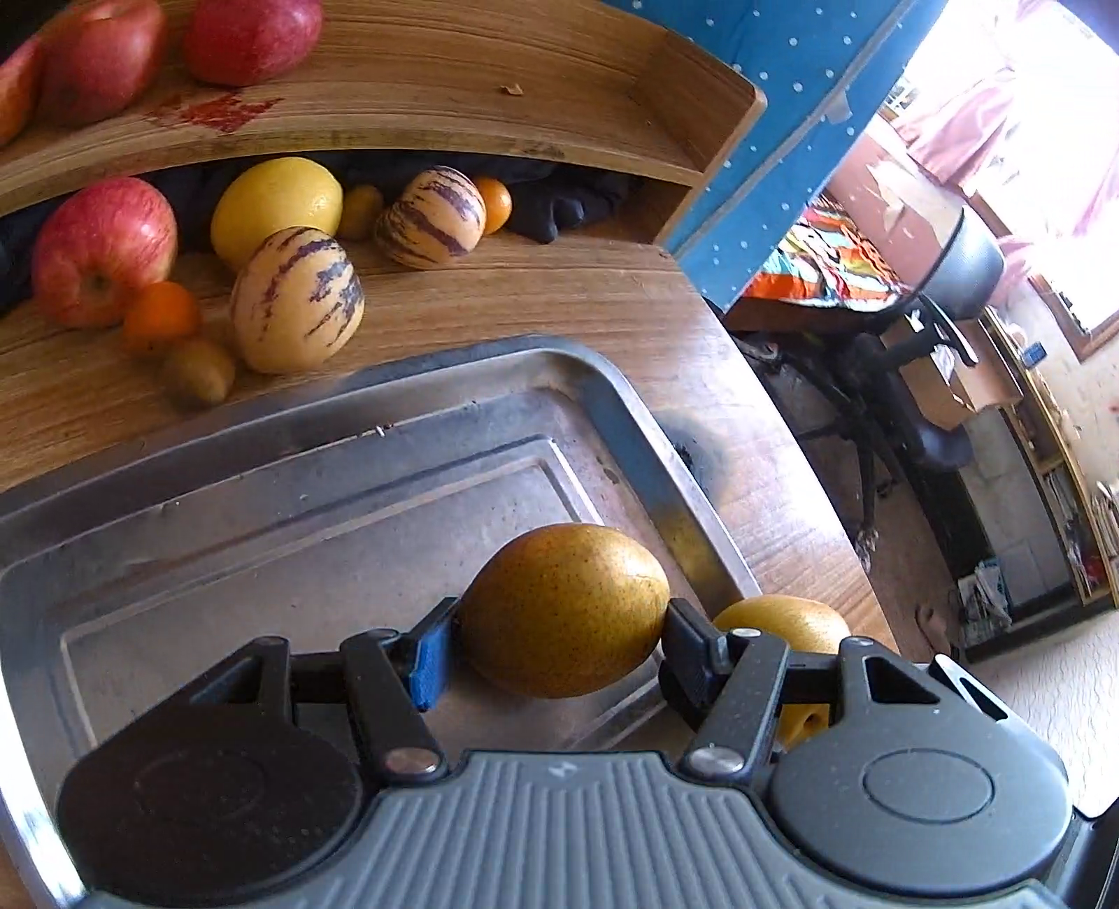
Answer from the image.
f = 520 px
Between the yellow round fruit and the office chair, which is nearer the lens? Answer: yellow round fruit
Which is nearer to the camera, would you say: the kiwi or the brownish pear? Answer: brownish pear
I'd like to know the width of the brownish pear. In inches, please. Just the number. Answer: 1.8
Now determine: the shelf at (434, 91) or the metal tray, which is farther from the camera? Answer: shelf
